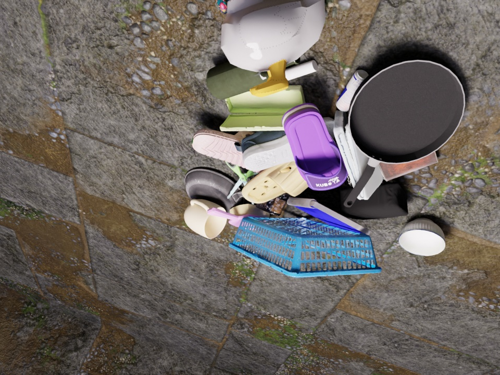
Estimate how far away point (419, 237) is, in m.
1.22
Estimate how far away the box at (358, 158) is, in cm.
106.3
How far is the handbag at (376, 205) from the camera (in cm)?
119.0
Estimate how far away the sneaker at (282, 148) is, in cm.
108.8
